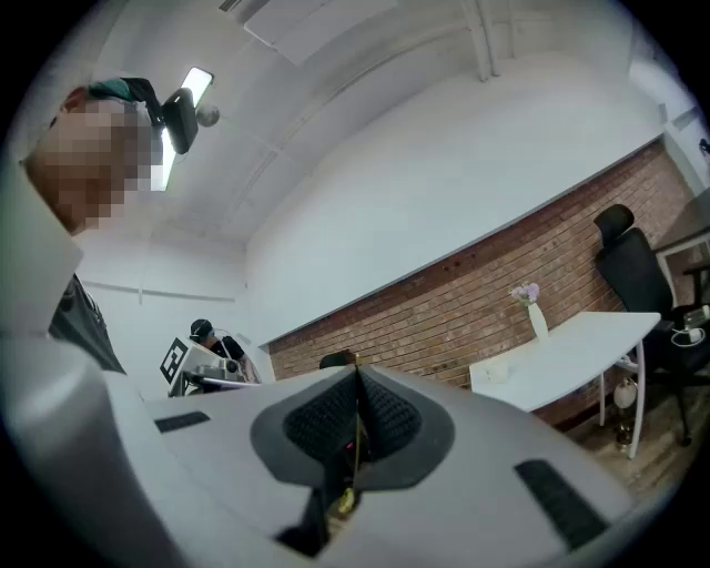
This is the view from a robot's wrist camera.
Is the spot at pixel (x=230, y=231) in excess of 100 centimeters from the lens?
Yes.
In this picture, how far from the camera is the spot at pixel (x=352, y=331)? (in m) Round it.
I'd say 1.42 meters.
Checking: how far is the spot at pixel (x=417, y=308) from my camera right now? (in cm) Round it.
I'd say 114 centimeters.
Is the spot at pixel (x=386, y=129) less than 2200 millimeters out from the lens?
Yes.
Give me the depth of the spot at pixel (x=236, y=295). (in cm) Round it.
Roughly 226 centimeters from the viewpoint.
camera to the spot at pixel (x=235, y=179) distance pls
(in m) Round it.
Looks like 1.66 meters.
